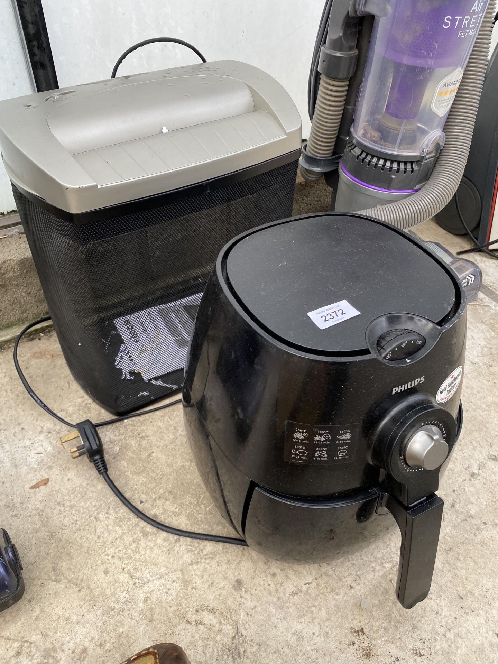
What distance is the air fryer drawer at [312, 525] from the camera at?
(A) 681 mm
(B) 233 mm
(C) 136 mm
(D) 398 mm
A

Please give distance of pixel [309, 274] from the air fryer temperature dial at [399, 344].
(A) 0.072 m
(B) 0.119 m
B

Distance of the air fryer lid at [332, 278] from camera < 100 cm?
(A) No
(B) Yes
B

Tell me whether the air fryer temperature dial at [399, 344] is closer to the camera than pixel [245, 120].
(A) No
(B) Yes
B

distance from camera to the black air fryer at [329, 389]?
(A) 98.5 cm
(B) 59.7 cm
B

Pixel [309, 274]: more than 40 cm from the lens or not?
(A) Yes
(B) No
A

